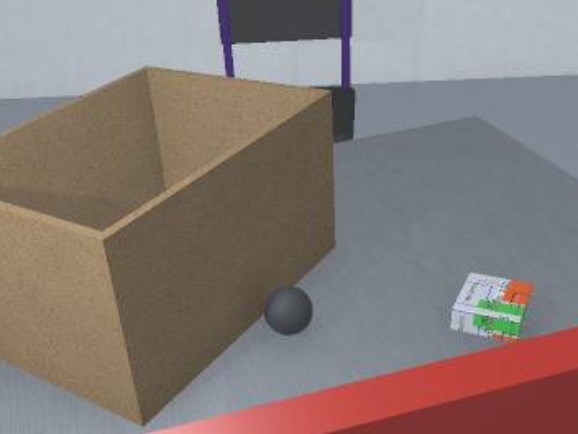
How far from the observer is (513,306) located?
0.841 meters

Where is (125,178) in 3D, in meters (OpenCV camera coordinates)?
(-0.234, -0.056, 1.069)

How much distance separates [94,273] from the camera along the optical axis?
2.185 feet

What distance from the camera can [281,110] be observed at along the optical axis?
0.969 m

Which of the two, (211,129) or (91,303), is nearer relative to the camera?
(91,303)

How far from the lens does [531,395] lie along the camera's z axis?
26.0 centimetres

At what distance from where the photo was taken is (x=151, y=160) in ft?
3.642

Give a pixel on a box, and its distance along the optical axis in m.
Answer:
(491,306), 0.843 m

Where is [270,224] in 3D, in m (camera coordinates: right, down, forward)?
(-0.022, 0.009, 0.872)

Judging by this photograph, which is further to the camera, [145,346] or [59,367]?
[59,367]

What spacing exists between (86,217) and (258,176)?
1.019ft

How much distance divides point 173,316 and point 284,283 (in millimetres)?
218

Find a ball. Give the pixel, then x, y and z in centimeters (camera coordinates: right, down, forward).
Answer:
[288, 309], at (-0.1, 10.3, 83.1)

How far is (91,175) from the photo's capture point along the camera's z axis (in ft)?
3.309

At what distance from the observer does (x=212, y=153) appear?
1.066m

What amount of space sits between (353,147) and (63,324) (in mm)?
719

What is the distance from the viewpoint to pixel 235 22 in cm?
244.2

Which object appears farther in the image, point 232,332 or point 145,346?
point 232,332

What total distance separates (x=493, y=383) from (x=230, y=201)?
1.829 feet
